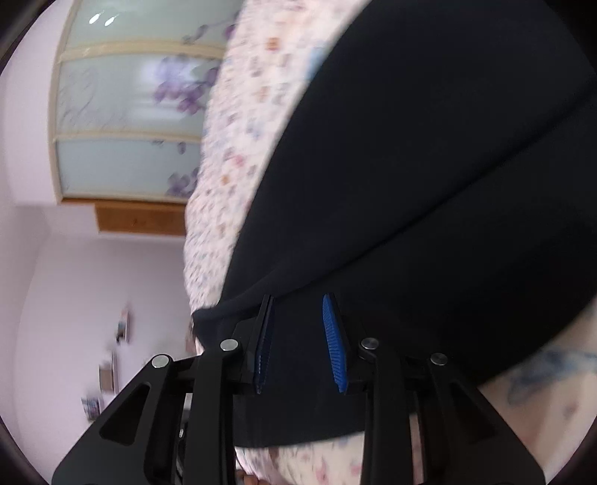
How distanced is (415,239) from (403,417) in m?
0.08

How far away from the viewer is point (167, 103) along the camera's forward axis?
152.1cm

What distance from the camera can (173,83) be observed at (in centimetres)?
141.2

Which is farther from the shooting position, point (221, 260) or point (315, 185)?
point (221, 260)

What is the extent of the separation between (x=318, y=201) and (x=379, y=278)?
6.5 centimetres

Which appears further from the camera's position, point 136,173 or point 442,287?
point 136,173

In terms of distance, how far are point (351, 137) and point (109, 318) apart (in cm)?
314.7

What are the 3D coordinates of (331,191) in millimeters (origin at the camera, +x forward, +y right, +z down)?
(143, 21, -33)

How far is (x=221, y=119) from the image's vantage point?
0.73 m

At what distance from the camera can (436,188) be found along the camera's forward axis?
0.291ft

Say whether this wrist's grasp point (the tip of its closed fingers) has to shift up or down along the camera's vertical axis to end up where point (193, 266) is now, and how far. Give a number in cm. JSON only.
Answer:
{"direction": "down", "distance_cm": 7.0}

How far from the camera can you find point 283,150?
18.4cm

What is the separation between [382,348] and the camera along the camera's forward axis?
7.2 cm

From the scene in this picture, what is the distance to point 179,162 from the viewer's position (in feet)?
6.59

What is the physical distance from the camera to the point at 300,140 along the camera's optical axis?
0.16m

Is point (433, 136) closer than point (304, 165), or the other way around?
point (433, 136)

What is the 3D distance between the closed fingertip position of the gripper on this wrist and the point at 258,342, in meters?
0.05

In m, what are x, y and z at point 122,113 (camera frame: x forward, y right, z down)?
(1.386, -1.615, -1.182)

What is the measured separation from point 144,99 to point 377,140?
226.5 centimetres

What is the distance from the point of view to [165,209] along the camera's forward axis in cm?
228.5

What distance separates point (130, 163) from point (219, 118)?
1719 mm

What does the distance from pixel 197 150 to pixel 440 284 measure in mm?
2359

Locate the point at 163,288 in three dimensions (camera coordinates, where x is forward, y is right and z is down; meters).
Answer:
(2.667, -1.815, 0.617)

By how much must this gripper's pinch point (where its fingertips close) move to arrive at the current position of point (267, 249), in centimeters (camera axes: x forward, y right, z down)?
(8.3, -3.0, -3.1)

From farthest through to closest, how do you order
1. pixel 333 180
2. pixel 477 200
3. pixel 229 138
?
pixel 229 138 → pixel 333 180 → pixel 477 200

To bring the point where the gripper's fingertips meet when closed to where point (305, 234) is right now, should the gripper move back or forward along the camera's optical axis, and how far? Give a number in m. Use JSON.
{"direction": "forward", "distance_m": 0.036}

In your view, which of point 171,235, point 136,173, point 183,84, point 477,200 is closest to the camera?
point 477,200
